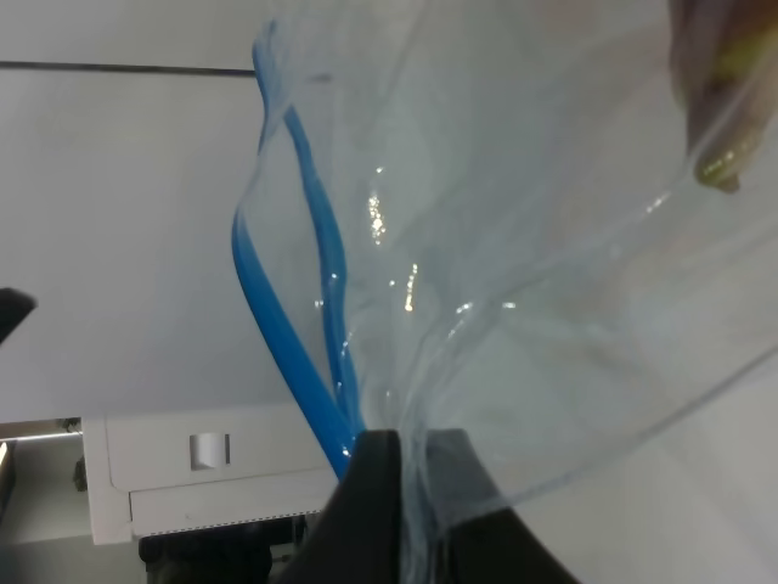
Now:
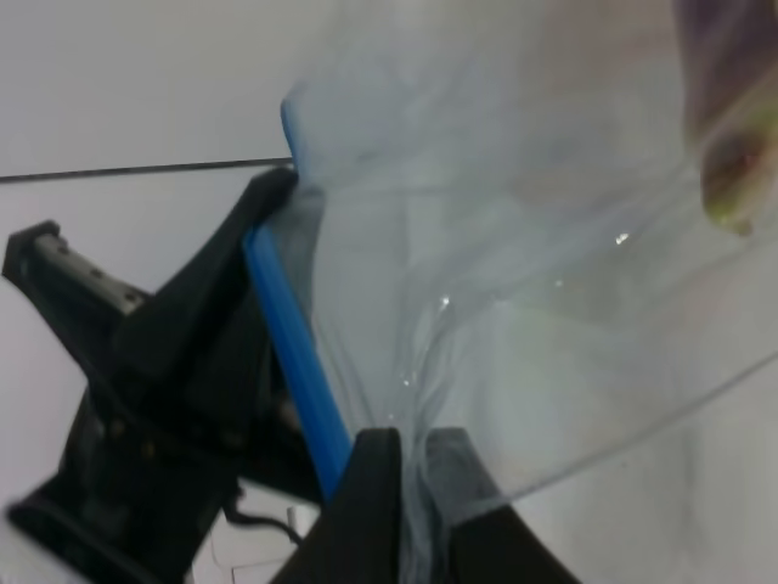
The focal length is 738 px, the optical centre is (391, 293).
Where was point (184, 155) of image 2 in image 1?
[102, 54]
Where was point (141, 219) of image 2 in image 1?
[51, 120]
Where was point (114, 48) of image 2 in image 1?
out of view
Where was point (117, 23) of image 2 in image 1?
out of view
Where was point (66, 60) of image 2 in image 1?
out of view
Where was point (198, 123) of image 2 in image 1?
[120, 21]
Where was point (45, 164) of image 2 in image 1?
out of view
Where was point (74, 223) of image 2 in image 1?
out of view
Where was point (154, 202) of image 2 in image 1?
[67, 103]
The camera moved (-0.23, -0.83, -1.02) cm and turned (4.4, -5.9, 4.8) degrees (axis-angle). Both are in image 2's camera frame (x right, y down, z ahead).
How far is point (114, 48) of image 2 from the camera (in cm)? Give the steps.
Same point in image 1: out of view, so can't triangulate
Depth by eye ~ 65.1 cm
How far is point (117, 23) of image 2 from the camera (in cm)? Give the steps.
Same point in image 1: out of view, so can't triangulate
Depth by eye ~ 63.4 cm
